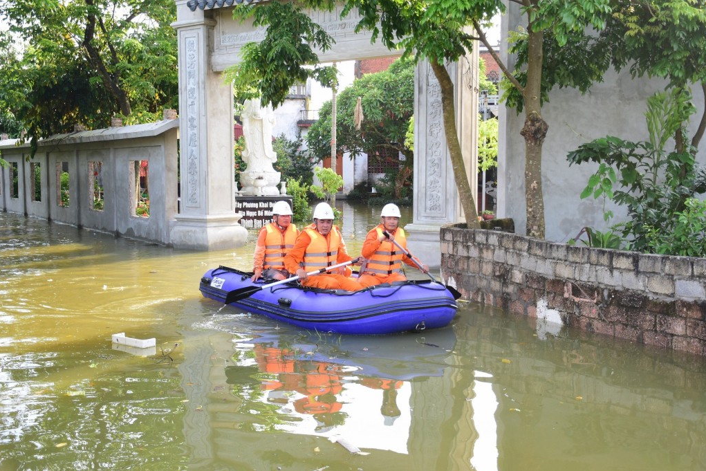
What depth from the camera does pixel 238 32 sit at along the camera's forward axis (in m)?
15.1

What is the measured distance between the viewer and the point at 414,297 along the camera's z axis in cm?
813

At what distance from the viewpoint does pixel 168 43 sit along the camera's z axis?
1876 centimetres

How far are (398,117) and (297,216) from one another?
415 inches

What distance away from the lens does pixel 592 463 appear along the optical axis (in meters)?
4.85

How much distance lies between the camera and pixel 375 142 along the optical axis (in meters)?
33.1

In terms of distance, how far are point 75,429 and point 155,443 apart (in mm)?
692

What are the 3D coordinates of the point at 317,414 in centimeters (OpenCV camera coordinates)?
(-26, 134, 572)

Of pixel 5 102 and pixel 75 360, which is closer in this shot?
pixel 75 360

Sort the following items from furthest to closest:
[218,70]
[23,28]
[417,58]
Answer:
[23,28]
[218,70]
[417,58]

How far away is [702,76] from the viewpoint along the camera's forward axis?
346 inches

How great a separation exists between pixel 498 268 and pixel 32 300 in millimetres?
6214

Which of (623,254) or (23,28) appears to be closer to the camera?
(623,254)

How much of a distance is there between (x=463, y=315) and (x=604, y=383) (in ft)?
9.17

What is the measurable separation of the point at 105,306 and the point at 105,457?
5.35 metres

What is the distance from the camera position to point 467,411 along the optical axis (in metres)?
5.81

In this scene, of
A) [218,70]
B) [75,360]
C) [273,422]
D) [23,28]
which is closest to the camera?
[273,422]

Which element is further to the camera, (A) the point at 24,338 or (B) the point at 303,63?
(B) the point at 303,63

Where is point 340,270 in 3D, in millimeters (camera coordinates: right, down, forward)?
(-155, 430, 9508)

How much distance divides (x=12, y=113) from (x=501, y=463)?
75.9 feet

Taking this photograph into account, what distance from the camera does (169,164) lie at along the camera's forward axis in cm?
1645

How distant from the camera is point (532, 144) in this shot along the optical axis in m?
9.20

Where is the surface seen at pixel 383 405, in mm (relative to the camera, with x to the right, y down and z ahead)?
(237, 1323, 5945)
